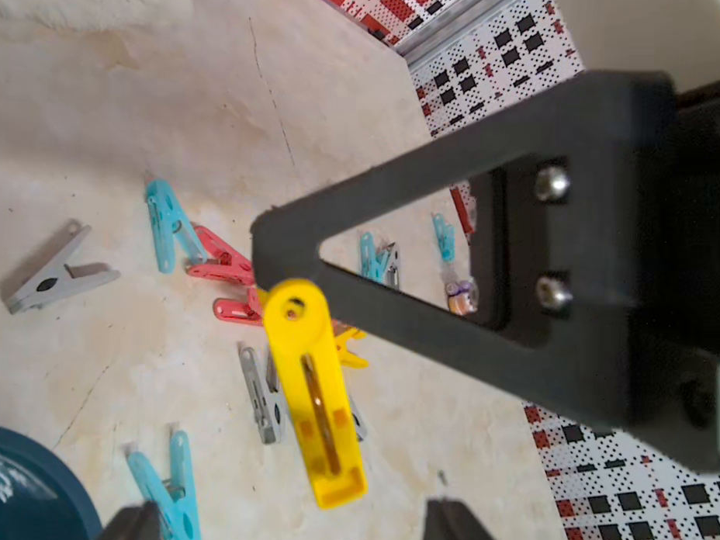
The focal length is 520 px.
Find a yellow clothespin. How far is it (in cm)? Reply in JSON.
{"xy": [299, 325], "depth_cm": 9.7}
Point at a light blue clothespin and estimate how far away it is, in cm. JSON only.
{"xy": [175, 500], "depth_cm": 25.5}
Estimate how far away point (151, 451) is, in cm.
26.3
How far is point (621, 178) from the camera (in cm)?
9.6
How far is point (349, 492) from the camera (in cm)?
10.6
